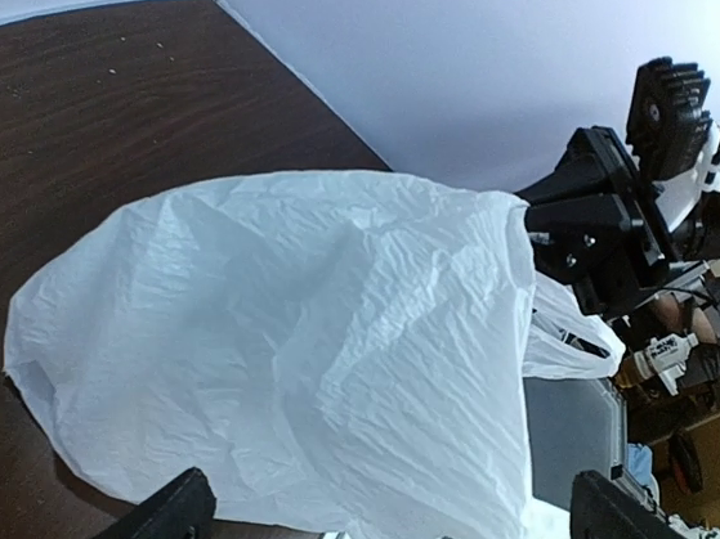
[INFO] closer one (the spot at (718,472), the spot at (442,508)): The spot at (442,508)
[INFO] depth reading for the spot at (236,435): 21.2 centimetres
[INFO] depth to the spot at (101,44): 47.1 centimetres
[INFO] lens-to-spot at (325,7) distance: 68.9 centimetres
